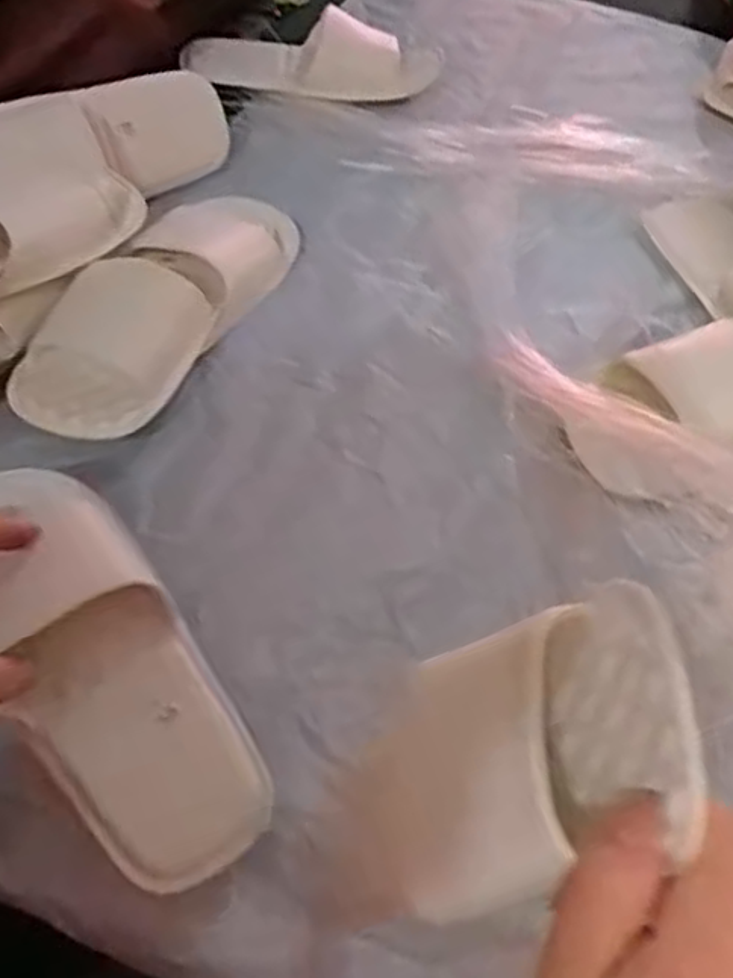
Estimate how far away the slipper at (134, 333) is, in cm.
66.5
